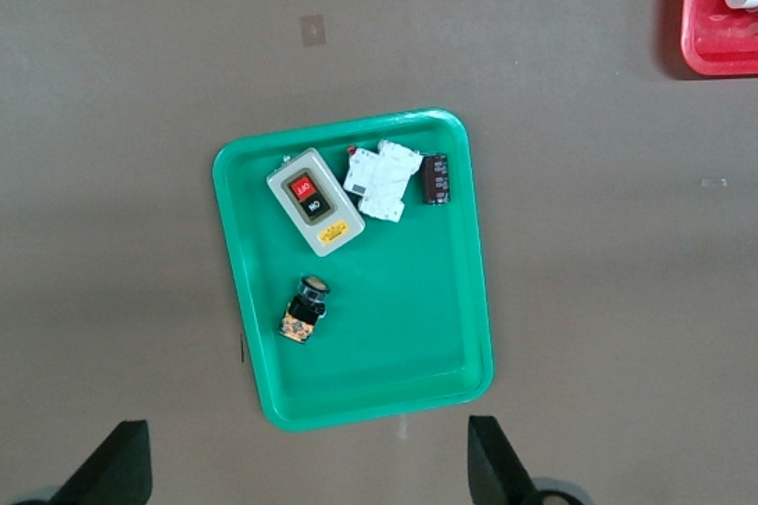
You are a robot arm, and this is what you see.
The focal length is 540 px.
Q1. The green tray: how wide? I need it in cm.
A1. 26.8 cm

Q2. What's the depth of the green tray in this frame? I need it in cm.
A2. 62.4 cm

